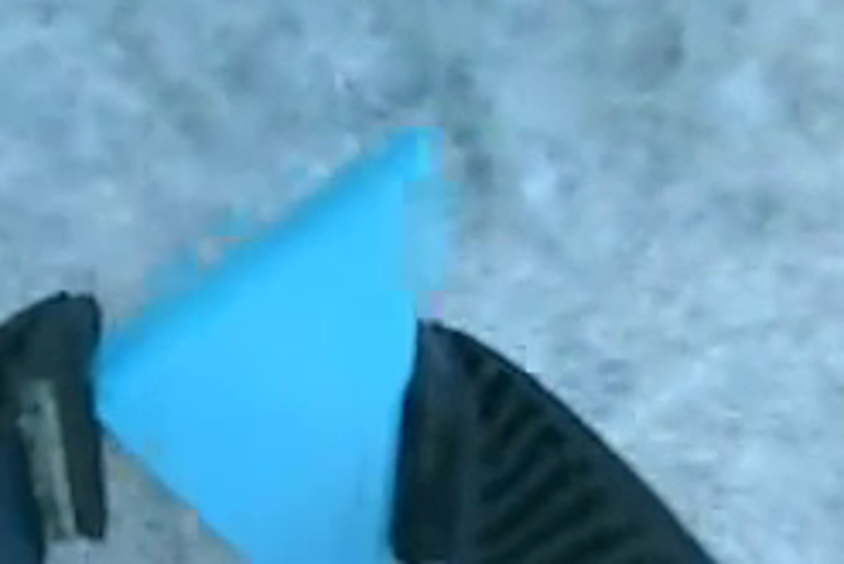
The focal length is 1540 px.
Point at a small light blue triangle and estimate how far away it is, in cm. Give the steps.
Location: (257, 387)
Endpoints: (99, 357), (400, 402)
Span in pixels = √((400 - 99)² + (402 - 357)²) = 304 px
Actual span ≈ 2.3 cm
Distance = focal length · actual span / span in pixels = 1540 · 2.3 / 304 = 11.7 cm
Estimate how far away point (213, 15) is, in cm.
12.8
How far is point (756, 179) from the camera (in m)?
0.13
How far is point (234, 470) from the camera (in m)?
0.12
